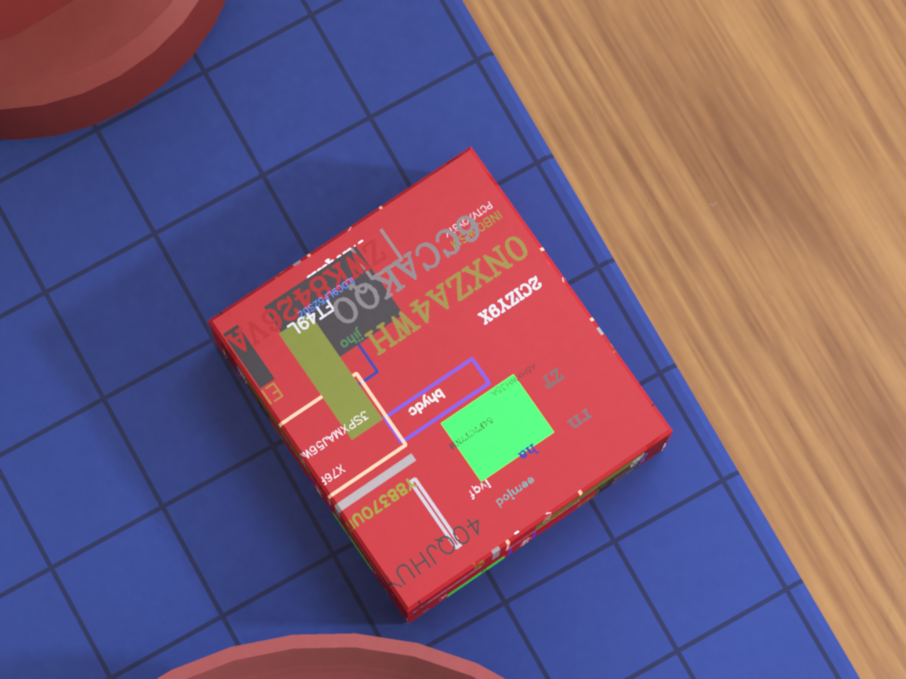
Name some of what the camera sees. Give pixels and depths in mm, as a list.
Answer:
- box (440, 383): 653 mm

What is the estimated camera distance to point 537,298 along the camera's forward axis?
657 millimetres

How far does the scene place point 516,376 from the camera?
65.3 cm

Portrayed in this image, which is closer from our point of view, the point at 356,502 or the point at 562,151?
the point at 356,502

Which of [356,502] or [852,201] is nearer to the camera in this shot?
[356,502]

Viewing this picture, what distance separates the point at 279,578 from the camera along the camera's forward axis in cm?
67.2

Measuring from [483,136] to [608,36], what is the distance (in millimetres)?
720

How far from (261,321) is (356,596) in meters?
0.070

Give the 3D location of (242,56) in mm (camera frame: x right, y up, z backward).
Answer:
(-51, 69, -697)

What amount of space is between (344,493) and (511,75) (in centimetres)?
77.1

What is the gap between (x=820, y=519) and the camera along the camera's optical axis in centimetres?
135.9

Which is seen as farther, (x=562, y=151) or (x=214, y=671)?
(x=562, y=151)

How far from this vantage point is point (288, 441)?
0.660 m

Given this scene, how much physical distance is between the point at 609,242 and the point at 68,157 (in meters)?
0.712

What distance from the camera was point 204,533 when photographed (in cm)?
67.4

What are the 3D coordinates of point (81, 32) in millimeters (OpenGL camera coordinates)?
(-86, 71, -661)

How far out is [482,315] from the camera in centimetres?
65.6

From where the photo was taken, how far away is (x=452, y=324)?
25.81 inches
